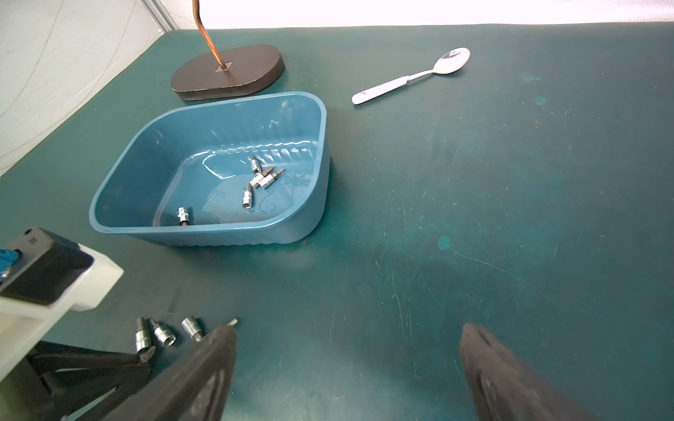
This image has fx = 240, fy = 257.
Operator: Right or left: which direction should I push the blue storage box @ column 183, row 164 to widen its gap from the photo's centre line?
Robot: left
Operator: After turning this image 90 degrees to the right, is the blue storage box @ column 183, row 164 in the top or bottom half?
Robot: top
